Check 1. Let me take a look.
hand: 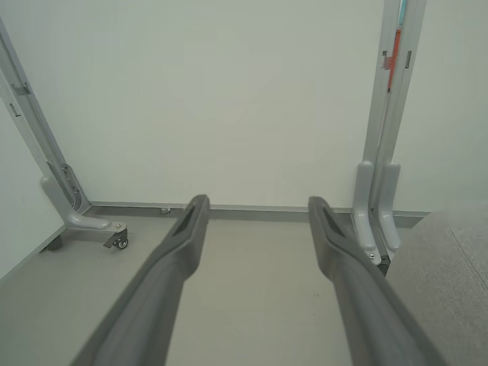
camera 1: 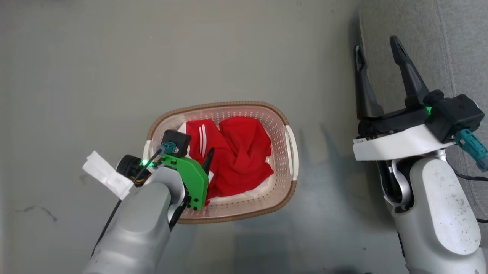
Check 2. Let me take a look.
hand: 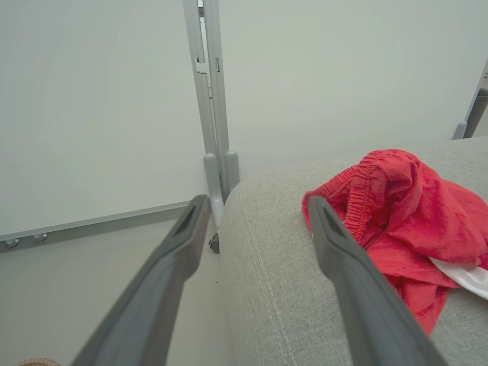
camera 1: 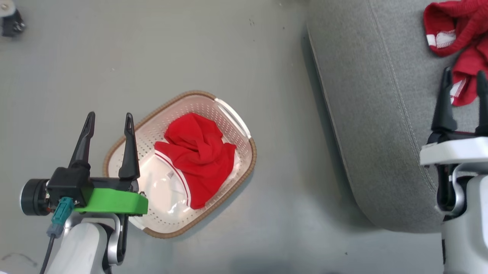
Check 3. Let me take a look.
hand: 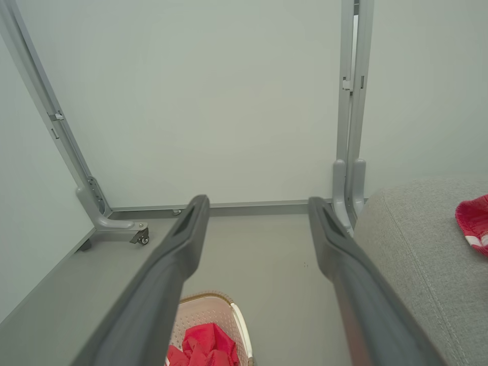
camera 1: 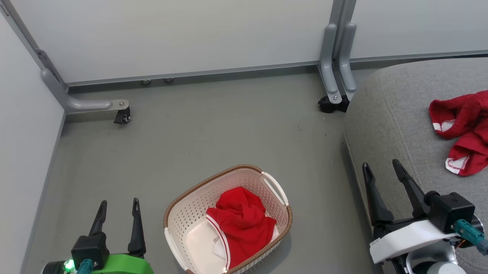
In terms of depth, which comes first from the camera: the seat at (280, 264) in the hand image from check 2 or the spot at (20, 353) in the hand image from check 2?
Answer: the seat at (280, 264) in the hand image from check 2
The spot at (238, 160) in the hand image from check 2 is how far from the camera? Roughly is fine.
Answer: approximately 798 millimeters
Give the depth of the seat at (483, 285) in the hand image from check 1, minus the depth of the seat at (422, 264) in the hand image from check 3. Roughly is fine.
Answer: -96 millimeters
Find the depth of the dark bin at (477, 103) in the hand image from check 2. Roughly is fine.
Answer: approximately 947 millimeters
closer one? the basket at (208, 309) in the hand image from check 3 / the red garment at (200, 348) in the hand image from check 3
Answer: the red garment
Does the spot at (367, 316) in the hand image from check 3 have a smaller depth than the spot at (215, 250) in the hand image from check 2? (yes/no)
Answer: yes
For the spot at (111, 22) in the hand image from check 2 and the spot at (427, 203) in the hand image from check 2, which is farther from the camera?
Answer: the spot at (111, 22) in the hand image from check 2
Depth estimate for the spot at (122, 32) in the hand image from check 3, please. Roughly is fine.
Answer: approximately 730 millimeters
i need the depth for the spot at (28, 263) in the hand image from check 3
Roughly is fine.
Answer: approximately 714 millimeters
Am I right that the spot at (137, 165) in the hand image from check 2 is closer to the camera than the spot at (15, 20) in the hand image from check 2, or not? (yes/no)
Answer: no
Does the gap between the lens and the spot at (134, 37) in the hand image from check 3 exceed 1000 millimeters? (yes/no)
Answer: no
